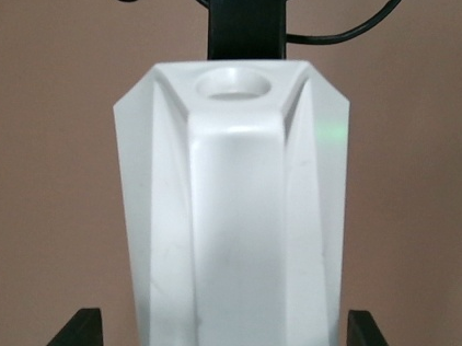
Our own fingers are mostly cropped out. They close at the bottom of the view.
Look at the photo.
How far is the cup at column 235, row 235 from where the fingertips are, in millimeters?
70 mm

